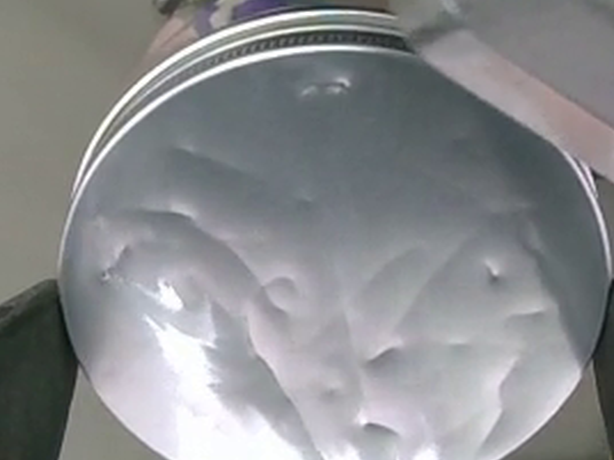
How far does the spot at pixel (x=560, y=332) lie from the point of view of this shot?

5.5 inches

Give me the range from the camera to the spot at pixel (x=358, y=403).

5.6 inches

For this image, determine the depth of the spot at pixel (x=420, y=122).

4.9 inches

